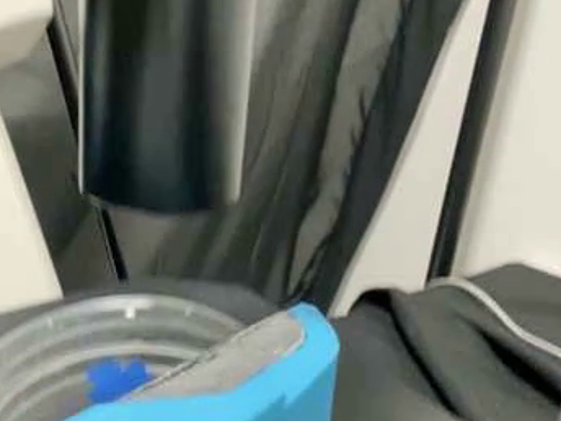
nearer of point (39,243) and point (388,242)	Point (39,243)
point (295,25) depth from viewpoint	1062 mm
camera depth of point (326,160)	1228 mm
point (344,387) depth estimate	262 mm
range point (224,243) to point (388,242)	271 mm
